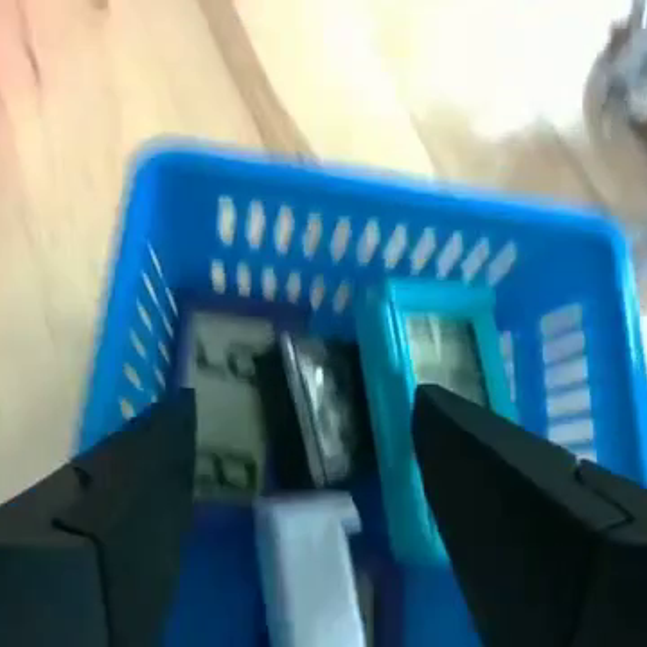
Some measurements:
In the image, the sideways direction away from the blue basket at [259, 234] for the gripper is right.
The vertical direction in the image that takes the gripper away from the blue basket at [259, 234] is down.
